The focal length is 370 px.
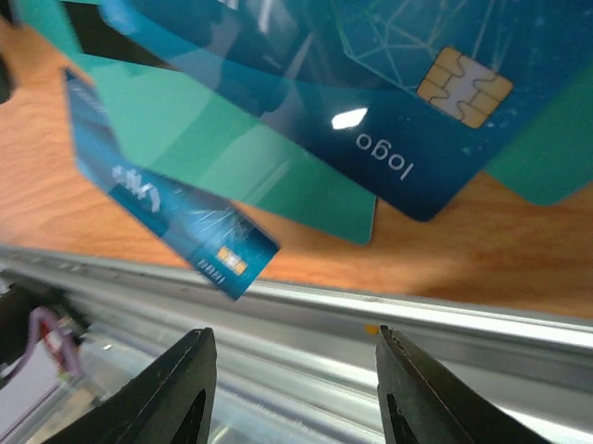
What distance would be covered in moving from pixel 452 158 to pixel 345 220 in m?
0.030

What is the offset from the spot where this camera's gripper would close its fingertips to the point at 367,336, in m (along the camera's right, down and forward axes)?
(0.026, 0.009, 0.038)

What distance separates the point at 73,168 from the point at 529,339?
0.568 ft

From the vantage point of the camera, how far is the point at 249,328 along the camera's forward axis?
0.161 m

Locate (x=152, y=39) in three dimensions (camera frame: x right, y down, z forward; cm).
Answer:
(-3.1, -4.0, 8.0)

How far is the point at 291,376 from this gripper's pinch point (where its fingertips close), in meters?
0.074

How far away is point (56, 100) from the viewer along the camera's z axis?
124mm

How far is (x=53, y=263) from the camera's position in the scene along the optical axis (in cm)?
34.5

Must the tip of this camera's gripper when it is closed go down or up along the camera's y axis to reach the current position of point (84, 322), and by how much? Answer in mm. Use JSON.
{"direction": "down", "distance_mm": 65}

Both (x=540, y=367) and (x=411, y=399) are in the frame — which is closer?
(x=411, y=399)

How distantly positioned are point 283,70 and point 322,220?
0.120 feet

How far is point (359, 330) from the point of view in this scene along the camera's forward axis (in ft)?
0.448

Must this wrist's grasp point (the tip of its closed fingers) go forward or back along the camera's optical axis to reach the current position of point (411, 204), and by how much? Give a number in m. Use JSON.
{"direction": "back", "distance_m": 0.024}

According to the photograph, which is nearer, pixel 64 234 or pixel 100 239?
pixel 100 239

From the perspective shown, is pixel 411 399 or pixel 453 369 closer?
pixel 411 399

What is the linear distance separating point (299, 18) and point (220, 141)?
0.129 ft

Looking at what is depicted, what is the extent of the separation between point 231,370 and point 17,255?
33.1cm

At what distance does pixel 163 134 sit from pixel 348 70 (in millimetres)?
62

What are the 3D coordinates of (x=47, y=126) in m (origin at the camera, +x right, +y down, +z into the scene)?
(-0.095, -0.036, 0.140)

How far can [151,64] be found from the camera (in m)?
0.086

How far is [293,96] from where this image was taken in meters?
0.070

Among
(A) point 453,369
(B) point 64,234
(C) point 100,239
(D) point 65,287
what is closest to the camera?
(A) point 453,369

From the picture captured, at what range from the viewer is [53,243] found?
24.9 centimetres

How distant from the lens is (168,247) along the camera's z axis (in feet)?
0.491

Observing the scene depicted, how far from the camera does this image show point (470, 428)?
0.170 feet

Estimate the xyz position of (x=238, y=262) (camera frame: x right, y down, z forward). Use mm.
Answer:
(-19, 15, 125)

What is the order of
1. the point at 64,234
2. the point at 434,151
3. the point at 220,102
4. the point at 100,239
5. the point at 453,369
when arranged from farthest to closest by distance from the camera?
the point at 64,234
the point at 100,239
the point at 453,369
the point at 220,102
the point at 434,151
